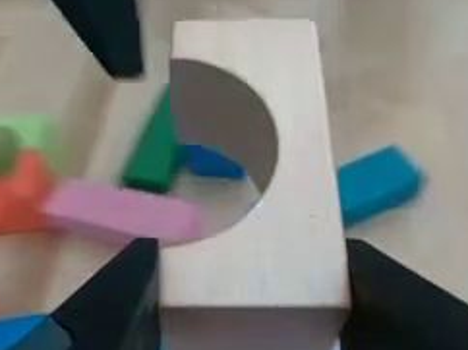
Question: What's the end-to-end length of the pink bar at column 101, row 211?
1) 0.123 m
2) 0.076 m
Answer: 2

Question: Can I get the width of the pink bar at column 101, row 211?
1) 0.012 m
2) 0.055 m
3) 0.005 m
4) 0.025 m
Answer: 4

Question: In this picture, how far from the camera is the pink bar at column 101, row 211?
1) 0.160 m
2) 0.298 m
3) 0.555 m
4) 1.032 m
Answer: 2

